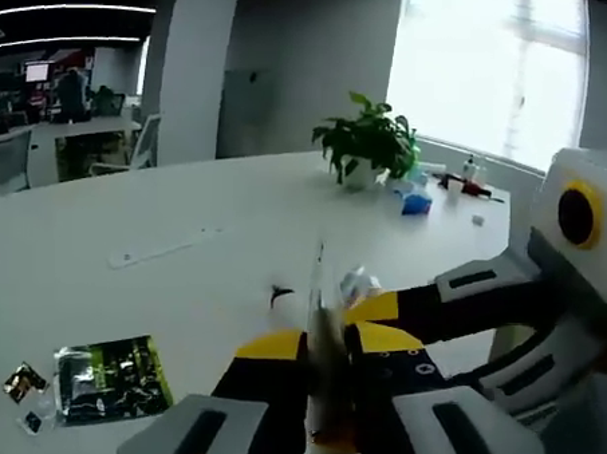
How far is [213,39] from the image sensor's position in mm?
2480

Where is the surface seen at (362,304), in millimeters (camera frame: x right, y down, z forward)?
(30, 42, 145)

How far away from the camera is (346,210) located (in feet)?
2.80

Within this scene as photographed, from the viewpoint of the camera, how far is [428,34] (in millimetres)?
1967

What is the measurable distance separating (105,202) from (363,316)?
79.6 centimetres

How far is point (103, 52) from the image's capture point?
3740 millimetres

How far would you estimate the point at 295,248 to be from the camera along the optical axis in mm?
615

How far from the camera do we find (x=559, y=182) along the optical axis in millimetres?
83

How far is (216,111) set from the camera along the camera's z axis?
2951 mm

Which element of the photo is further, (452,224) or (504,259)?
(452,224)

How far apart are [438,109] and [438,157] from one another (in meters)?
0.44

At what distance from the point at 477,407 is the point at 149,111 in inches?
131.49

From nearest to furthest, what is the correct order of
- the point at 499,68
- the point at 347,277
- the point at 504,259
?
the point at 504,259
the point at 347,277
the point at 499,68

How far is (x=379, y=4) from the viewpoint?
212.2 centimetres

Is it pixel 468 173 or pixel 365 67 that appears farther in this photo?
pixel 365 67

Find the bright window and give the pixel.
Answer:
(484, 70)

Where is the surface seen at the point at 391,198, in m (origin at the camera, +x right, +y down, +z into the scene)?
(0.329, -0.102, 1.022)

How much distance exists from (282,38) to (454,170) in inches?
101.26
